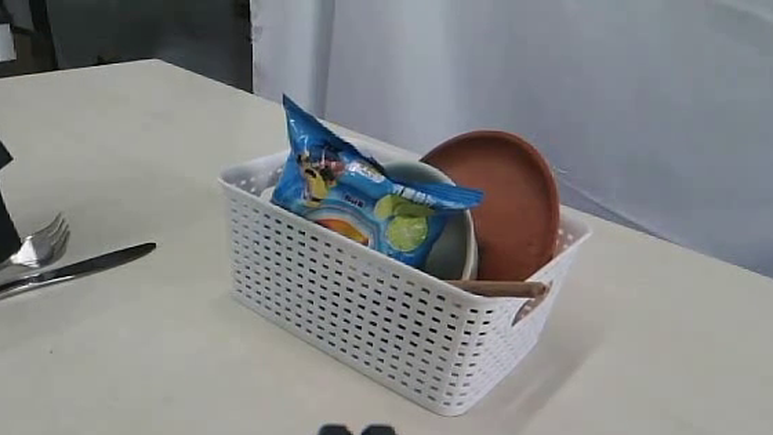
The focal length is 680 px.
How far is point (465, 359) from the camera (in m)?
0.377
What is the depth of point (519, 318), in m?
0.402
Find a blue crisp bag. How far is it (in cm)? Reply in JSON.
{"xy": [331, 185], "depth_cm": 40.0}
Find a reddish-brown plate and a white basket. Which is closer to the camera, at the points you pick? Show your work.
Reddish-brown plate: at (515, 217), depth ≈ 43.6 cm
White basket: at (432, 341), depth ≈ 38.2 cm
Depths: 38.2 < 43.6
Answer: white basket
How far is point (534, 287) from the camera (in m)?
0.356
